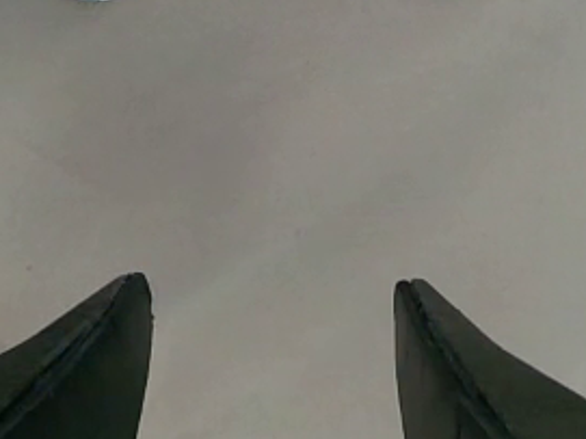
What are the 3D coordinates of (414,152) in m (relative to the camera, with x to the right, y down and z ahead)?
(0.040, -0.022, 0.280)

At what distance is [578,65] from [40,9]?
177mm

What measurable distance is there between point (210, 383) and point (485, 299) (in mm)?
108

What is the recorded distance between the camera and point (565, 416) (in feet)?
0.283

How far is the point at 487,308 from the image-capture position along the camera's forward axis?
0.324 metres

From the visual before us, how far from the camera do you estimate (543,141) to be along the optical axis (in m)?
0.297

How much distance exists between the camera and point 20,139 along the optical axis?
0.765 ft

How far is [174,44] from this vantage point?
0.236 metres

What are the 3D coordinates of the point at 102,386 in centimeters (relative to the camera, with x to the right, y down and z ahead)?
(-2.6, 2.3, 11.7)

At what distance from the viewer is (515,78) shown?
0.922 feet

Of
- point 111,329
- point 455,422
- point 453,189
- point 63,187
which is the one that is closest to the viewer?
point 455,422

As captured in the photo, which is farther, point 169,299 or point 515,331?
point 515,331

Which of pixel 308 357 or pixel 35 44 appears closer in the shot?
pixel 35 44

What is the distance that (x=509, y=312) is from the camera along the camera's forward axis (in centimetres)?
33.0

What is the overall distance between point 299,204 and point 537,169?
0.297 ft

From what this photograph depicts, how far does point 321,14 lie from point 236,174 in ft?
0.178

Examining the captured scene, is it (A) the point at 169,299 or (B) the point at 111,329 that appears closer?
(B) the point at 111,329

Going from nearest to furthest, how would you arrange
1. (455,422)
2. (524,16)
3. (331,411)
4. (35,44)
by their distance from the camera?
1. (455,422)
2. (35,44)
3. (524,16)
4. (331,411)

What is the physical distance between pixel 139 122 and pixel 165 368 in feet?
0.287

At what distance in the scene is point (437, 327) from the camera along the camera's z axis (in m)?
0.116

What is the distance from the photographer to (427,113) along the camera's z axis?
0.275 metres

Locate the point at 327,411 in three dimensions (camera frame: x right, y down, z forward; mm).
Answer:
(13, 72, 319)
